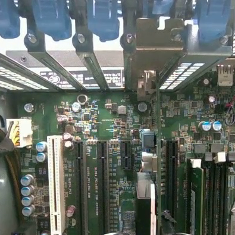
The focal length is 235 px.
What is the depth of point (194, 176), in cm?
20.0
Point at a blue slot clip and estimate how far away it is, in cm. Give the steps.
Position in the image: (102, 18)
Edges: (87, 21), (118, 21)
Apparent span = 118 - 87 = 31 px
Physical span ≈ 1.2 cm
Depth = focal length × physical span / apparent span = 235 × 1.2 / 31 = 9.1 cm
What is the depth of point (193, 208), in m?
0.204
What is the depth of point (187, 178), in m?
0.214
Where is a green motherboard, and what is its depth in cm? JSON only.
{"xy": [94, 119], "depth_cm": 20.9}
